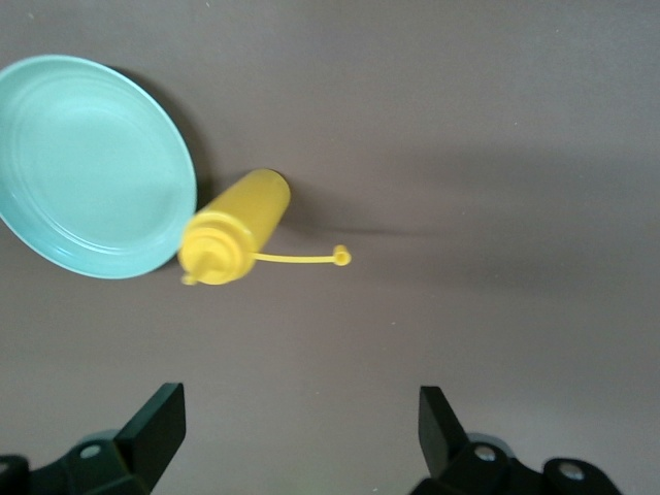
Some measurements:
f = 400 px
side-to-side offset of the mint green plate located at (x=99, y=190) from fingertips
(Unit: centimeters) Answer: 21.0 cm to the left
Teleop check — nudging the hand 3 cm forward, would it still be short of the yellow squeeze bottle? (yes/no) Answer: yes
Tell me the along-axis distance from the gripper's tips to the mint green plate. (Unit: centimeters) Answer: 22.8 cm
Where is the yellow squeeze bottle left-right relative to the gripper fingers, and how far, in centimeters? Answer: 5.1 cm to the left
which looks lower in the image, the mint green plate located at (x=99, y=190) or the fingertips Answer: the fingertips
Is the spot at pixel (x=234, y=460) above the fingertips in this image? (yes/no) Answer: no
